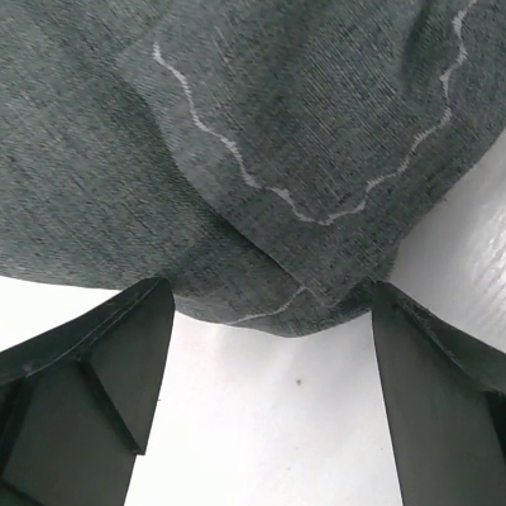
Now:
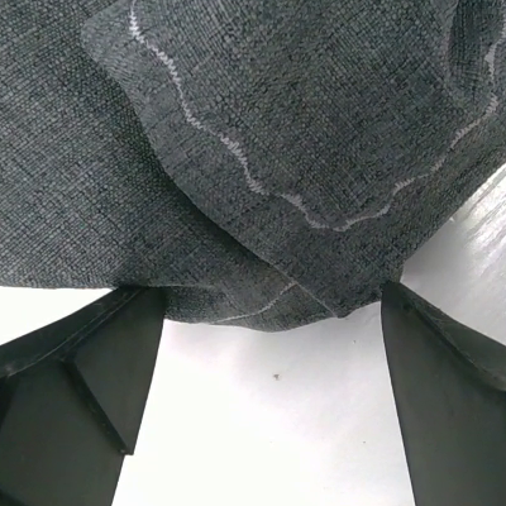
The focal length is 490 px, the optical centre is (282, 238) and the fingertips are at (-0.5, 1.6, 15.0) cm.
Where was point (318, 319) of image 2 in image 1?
[330, 325]
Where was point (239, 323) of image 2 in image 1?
[259, 324]
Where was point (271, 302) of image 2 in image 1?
[285, 305]
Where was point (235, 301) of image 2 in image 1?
[252, 298]
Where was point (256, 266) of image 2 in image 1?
[268, 267]
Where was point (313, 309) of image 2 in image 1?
[323, 315]
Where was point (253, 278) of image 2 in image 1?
[266, 278]
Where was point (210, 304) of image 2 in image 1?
[229, 300]
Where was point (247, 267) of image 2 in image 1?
[260, 267]
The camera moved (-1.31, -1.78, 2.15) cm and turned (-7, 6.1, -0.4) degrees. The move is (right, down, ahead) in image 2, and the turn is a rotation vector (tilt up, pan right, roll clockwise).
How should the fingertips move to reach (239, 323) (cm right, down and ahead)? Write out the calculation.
Same point in image 1: (259, 324)
Lens distortion: small
Corrected for the turn = (259, 324) rotated by (7, -6.1, 0.4) degrees = (206, 263)
Parallax in y = 263 - 323 = -60 px
Pixels from centre = 263 - 238 = 25 px
Depth = (focal length × move down - pixels from centre × move ahead) / parallax = (490 × (-1.78) - 25 × 2.15) / (-60) = (-872.2 - 53.75) / (-60) = -925.95 / (-60) = 15.4 cm
Right of the camera = (x - centre x) × depth / focal length = (239 - 282) × 15.4 / 490 = -1.4 cm
Down from the camera = (y - centre y) × depth / focal length = (323 - 238) × 15.4 / 490 = 2.7 cm
Offset = (right, down, depth) - fingertips = (-1.4, 2.7, 15.4) - (-0.5, 1.6, 15.0) = (-0.9, 1.1, 0.4) cm
Would closing now pinch that exact spot? yes
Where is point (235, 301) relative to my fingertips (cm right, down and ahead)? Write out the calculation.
Same point in image 1: (252, 298)
Lens distortion: small
Corrected for the turn = (252, 298) rotated by (7, -6.1, 0.4) degrees = (199, 238)
Parallax in y = 238 - 301 = -63 px
Pixels from centre = 238 - 238 = 0 px
Depth = (focal length × move down - pixels from centre × move ahead) / parallax = (490 × (-1.78) - 0 × 2.15) / (-63) = (-872.2 - 0) / (-63) = -872.2 / (-63) = 13.8 cm
Right of the camera = (x - centre x) × depth / focal length = (235 - 282) × 13.8 / 490 = -1.3 cm
Down from the camera = (y - centre y) × depth / focal length = (301 - 238) × 13.8 / 490 = 1.8 cm
Offset = (right, down, depth) - fingertips = (-1.3, 1.8, 13.8) - (-0.5, 1.6, 15.0) = (-0.8, 0.2, -1.2) cm
Would closing now pinch that exact spot? yes
